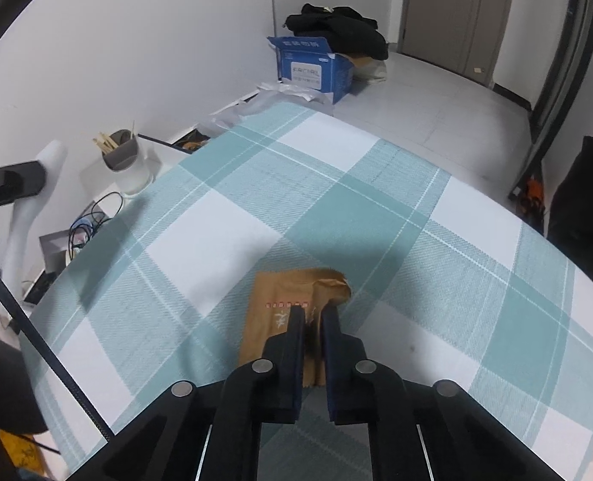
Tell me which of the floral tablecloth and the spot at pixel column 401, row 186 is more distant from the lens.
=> I don't see the floral tablecloth anywhere in the frame.
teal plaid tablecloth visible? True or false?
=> true
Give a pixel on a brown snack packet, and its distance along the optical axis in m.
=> column 278, row 296, 0.127 m
